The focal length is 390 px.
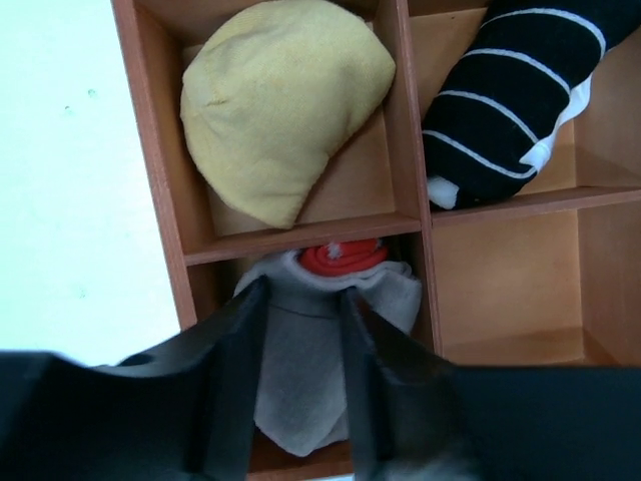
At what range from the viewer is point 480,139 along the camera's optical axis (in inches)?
5.19

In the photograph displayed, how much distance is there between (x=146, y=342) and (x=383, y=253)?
12.4cm

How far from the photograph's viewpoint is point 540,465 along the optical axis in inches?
1.17

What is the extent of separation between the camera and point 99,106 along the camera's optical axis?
169mm

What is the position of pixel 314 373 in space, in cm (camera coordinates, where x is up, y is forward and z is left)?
(-4.7, 14.1, 0.1)

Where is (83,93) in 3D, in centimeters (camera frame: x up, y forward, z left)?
(6.5, 16.8, 10.2)

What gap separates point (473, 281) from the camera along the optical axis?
0.181 meters

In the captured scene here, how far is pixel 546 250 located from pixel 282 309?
0.125 m

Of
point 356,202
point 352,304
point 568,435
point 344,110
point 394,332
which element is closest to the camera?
point 568,435

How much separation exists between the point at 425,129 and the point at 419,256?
46 mm

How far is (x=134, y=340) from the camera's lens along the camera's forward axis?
18.7 cm

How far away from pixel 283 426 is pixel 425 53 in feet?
0.524

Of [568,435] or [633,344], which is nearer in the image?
[568,435]

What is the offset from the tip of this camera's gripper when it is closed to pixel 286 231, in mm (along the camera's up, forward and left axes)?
(22, 4, 7)

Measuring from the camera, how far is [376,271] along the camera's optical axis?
136 mm

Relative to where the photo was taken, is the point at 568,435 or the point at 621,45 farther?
the point at 621,45

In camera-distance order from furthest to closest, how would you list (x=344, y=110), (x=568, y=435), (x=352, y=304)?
(x=344, y=110)
(x=352, y=304)
(x=568, y=435)

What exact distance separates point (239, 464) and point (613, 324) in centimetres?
16.1

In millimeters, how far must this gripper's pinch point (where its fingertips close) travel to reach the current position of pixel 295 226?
29

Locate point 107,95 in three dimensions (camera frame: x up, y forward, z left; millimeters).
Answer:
(64, 169, 92)

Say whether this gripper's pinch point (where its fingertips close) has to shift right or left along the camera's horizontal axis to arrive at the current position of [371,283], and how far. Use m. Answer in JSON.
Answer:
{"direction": "right", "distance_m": 0.024}

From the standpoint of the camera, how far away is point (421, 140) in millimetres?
128

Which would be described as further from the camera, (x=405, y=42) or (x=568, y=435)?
(x=405, y=42)

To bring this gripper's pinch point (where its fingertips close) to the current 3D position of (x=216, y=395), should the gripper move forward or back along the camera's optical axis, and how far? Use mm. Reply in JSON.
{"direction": "back", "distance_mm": 70}

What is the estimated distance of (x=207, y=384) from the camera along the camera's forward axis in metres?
0.073

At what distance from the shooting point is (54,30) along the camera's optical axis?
164 millimetres

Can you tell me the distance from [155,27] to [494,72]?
11.5cm
